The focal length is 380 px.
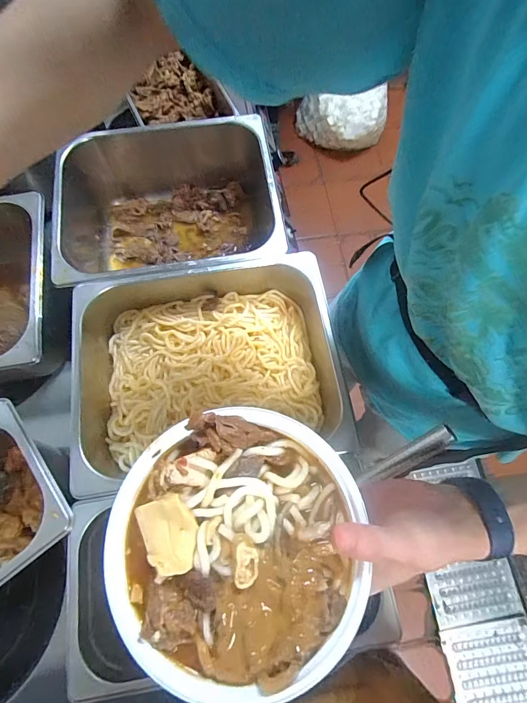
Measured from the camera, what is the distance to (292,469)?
283 mm

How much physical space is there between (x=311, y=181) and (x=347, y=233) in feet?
1.04

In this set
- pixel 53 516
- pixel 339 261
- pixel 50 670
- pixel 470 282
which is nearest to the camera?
pixel 470 282

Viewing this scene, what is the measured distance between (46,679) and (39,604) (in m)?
0.08

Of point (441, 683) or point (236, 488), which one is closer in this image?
point (236, 488)

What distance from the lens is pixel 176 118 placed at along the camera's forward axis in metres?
0.71

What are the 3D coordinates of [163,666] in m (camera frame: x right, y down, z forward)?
(-0.060, 0.187, 0.239)

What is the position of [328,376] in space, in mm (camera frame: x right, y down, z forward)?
(88, 32, 533)

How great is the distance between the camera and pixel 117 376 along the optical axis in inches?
20.94

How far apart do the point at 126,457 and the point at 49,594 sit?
0.23m

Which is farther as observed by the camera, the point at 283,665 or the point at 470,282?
the point at 470,282

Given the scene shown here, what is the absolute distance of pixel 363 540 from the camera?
0.24m

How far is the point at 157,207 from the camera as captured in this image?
0.69 meters

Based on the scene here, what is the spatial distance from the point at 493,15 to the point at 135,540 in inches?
14.47

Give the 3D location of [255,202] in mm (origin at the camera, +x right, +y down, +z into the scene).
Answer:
(-15, -275, 685)

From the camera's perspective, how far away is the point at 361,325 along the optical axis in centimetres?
51.6

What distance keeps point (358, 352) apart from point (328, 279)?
4.073ft

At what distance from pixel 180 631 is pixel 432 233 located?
323mm

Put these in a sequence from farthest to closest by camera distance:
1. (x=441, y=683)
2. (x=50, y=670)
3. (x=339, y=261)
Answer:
(x=339, y=261) > (x=441, y=683) > (x=50, y=670)

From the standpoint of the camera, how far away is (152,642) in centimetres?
24.1

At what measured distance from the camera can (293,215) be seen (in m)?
1.75

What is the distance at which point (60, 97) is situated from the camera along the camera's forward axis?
24.1 centimetres

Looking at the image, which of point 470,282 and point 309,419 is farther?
point 309,419
